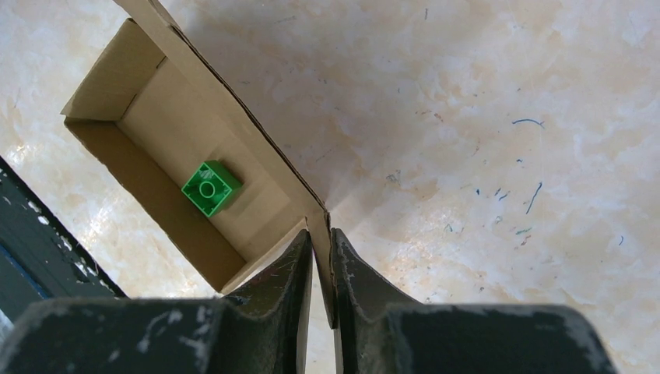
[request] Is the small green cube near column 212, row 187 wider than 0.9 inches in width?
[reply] yes
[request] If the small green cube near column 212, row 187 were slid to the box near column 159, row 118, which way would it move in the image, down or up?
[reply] up
